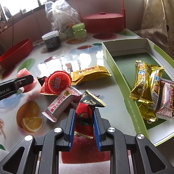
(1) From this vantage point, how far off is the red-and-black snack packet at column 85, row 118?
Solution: About 11.2 cm.
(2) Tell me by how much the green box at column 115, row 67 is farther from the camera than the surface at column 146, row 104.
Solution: About 5.2 cm.
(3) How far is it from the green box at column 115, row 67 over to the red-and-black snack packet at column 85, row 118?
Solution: About 10.7 cm.
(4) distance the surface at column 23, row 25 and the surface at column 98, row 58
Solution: About 59.2 cm.
